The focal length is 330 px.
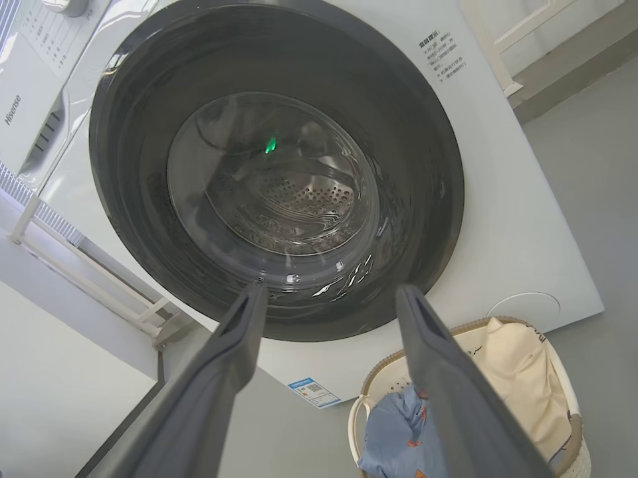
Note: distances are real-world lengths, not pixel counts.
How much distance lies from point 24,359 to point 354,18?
1732 millimetres

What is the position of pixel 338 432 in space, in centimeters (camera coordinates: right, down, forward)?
(4.0, 39.5, 65.9)

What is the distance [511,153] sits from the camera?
1.164 feet

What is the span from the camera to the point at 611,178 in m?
0.644

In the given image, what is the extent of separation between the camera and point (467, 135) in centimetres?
35.0

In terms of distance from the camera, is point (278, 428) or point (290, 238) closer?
point (290, 238)

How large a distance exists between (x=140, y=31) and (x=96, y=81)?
10.1 centimetres

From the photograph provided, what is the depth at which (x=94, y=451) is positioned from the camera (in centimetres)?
143.2

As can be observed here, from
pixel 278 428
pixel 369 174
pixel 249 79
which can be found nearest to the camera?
pixel 249 79

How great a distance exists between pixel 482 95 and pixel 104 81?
39.7cm

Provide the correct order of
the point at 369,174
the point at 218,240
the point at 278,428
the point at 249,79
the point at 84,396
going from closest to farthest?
the point at 249,79
the point at 369,174
the point at 218,240
the point at 278,428
the point at 84,396

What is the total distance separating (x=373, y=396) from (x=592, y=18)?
128.6 centimetres

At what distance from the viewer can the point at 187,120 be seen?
0.392 meters

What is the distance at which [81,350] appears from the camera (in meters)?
1.364

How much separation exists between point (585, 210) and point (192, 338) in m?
1.591

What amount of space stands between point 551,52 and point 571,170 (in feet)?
1.822

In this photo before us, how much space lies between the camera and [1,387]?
126.5 centimetres

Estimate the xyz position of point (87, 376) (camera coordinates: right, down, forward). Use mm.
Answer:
(-1003, 599, 1387)

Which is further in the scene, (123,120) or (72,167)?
(72,167)

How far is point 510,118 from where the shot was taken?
1.100 ft

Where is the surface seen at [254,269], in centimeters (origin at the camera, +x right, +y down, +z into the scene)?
(-10.3, 4.9, 52.7)

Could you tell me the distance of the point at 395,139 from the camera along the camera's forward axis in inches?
13.23

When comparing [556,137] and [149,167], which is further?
[556,137]
